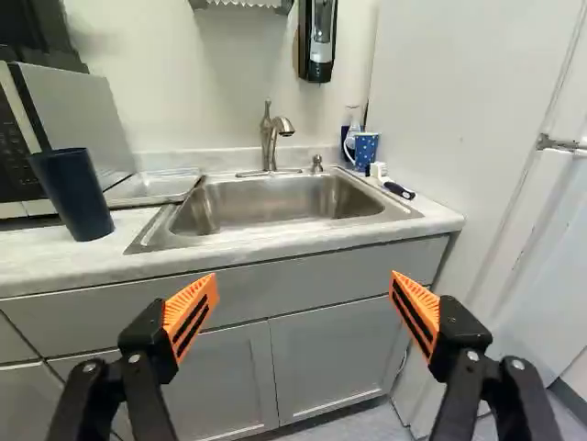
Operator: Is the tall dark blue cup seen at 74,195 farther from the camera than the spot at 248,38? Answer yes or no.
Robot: No
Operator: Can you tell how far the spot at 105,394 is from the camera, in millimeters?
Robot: That's 101 mm.
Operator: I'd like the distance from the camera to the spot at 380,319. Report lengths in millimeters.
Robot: Close to 613 mm.
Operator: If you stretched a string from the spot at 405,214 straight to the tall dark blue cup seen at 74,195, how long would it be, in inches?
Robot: Estimated: 26.7 in.
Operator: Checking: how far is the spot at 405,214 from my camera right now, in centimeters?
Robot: The spot at 405,214 sits about 52.7 cm away.
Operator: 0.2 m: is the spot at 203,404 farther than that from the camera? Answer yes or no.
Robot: Yes
